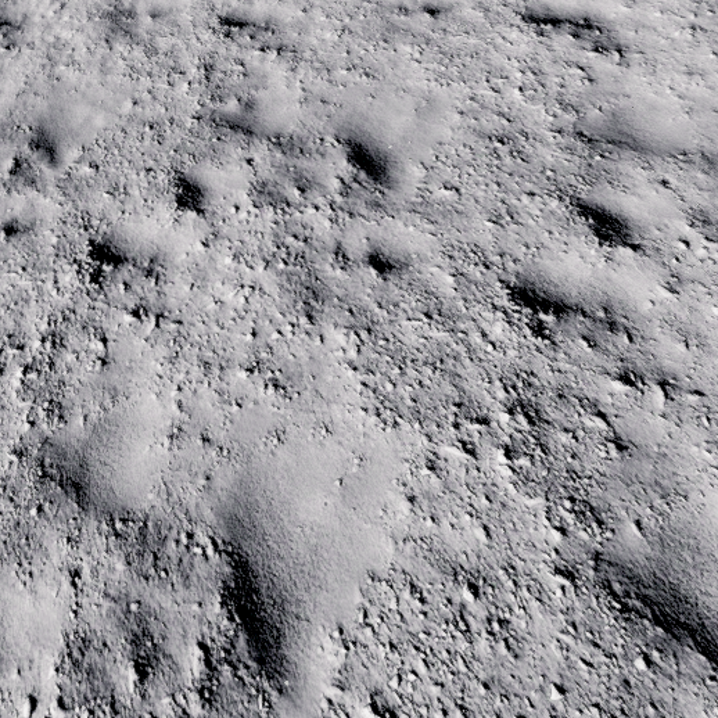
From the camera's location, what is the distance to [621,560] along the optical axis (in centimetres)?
285

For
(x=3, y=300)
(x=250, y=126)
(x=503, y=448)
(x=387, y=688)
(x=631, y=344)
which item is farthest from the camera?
(x=250, y=126)

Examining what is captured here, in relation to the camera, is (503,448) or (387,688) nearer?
(387,688)

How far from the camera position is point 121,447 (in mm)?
3462

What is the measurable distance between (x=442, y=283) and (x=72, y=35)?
6.99m

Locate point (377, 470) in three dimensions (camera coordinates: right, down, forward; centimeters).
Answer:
(13, 79, 321)

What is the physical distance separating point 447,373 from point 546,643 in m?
1.79

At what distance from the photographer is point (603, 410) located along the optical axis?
327 cm

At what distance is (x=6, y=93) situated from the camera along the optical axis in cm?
589

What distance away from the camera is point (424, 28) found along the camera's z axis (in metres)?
5.58

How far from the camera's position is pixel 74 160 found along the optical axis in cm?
512

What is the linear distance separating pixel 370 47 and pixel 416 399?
15.7 ft

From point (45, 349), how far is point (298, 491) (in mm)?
2747

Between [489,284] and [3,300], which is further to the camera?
[3,300]

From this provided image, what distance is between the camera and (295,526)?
3.09 m

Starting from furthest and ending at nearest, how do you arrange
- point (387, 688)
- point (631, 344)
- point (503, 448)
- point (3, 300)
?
1. point (3, 300)
2. point (631, 344)
3. point (503, 448)
4. point (387, 688)

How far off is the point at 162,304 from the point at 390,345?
2.15 meters

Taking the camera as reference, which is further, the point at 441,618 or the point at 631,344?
the point at 631,344

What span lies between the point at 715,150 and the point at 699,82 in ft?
3.51

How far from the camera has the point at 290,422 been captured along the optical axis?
342cm

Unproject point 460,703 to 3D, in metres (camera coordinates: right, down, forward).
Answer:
(0.57, 1.93, 2.60)

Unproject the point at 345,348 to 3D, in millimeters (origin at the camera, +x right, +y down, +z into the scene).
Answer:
(-117, -94, 3663)

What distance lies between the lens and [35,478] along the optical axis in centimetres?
341
